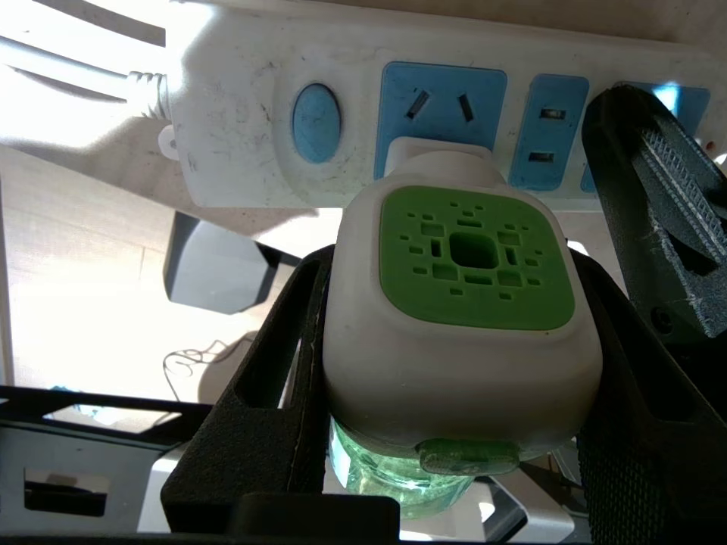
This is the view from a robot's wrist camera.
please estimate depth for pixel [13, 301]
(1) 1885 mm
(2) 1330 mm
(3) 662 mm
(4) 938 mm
(2) 1330 mm
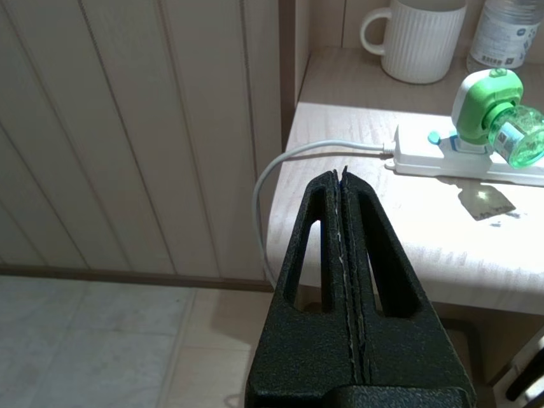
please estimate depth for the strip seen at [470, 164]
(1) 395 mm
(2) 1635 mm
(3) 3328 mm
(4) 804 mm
(1) 395 mm
